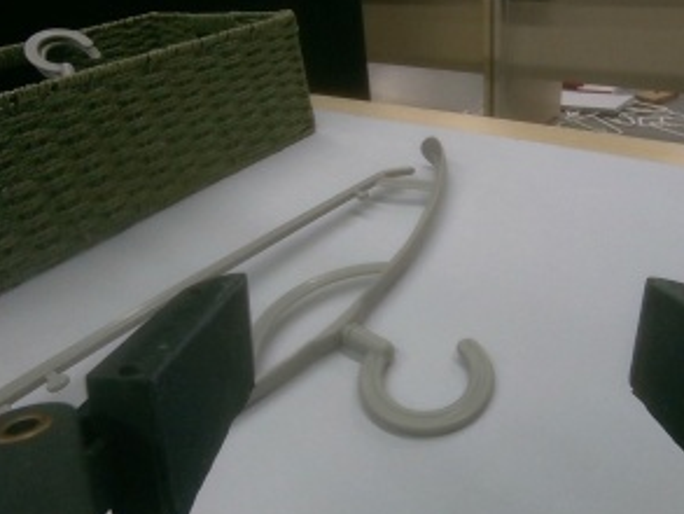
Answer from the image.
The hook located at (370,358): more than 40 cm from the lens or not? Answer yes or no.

No.

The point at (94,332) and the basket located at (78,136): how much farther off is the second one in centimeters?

8.7 cm.

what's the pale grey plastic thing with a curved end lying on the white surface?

it's a clothes hanger.

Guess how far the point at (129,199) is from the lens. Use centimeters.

42.6 cm.

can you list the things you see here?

there's a grey plastic hanger, a green woven basket with a pale hook showing over its rim, a white tabletop and the dark gripper fingers.

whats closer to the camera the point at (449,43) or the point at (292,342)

The point at (292,342).

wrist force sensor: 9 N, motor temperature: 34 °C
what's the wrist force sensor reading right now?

9 N

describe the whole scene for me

a grey plastic clothes hanger lies on a white surface between two dark gripper fingers. a green woven basket sits at the upper left with a pale curved hook showing above its rim. behind the table there's a beige background with some cluttered stuff off to the right.

